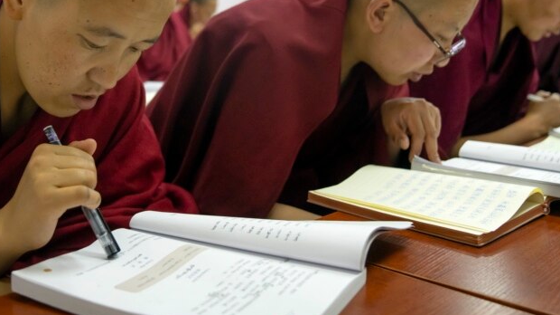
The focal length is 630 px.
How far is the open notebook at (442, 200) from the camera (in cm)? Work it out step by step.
Edge pixels: (315, 190), (532, 220)
True span ≈ 34.3 cm
Span in the image = √((532 - 315)² + (220 - 190)²) = 219 px
Distance = focal length × true span / span in the image = 630 × 34.3 / 219 = 98.7 cm
